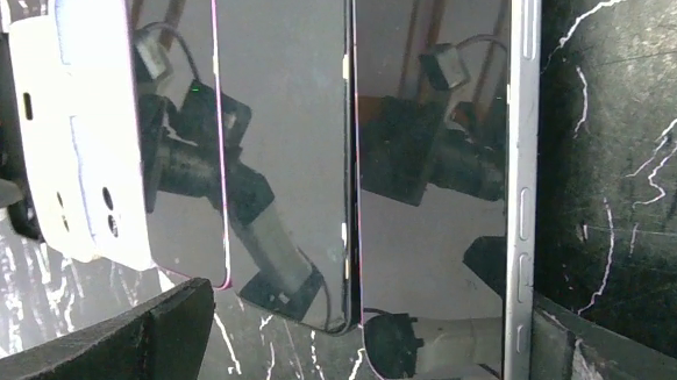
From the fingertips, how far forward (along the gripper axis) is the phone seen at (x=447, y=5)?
44 millimeters.
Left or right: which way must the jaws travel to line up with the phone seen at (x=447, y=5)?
Right.
